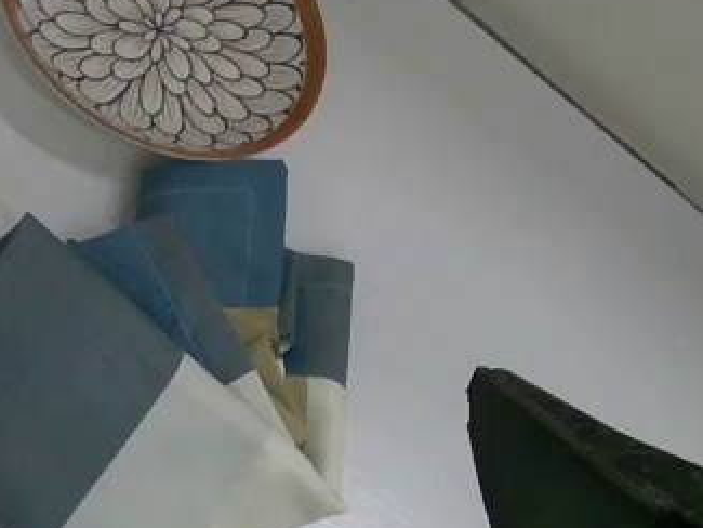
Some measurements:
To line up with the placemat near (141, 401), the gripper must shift left.
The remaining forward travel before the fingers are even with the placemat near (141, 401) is 123 mm.
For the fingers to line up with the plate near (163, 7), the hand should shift 44 mm left.
